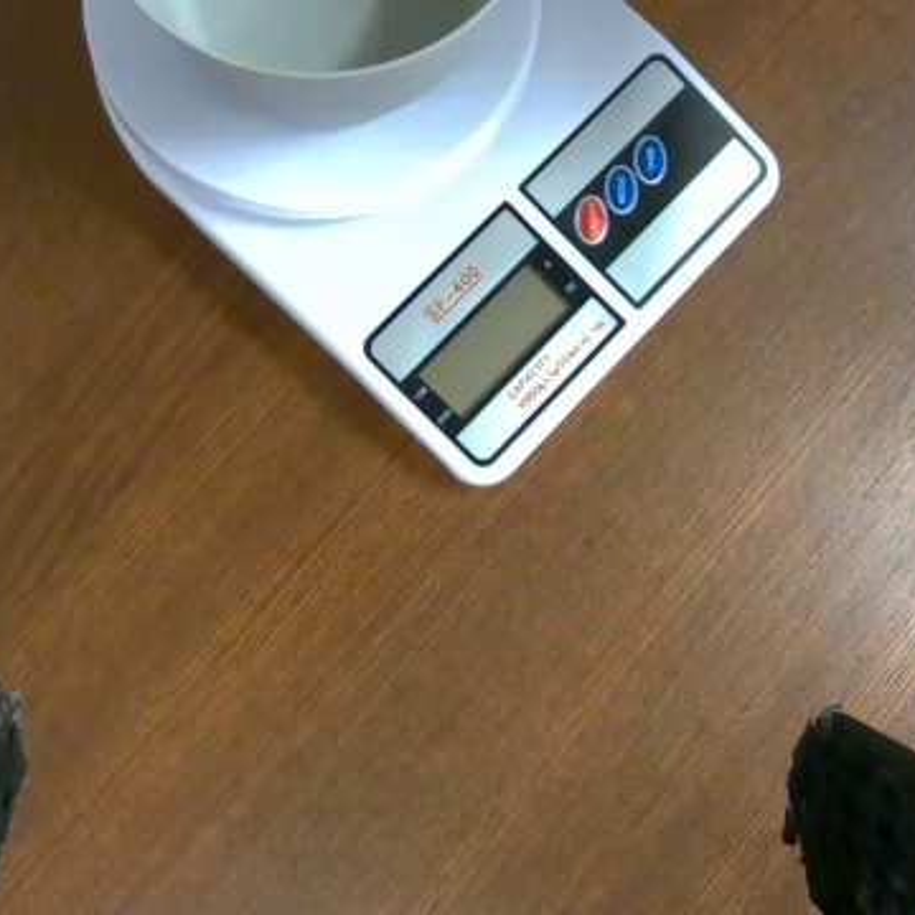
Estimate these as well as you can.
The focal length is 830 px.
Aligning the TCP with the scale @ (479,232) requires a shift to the right.
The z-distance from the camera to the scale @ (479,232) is 27cm.
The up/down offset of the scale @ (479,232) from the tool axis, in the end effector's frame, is 2cm up.
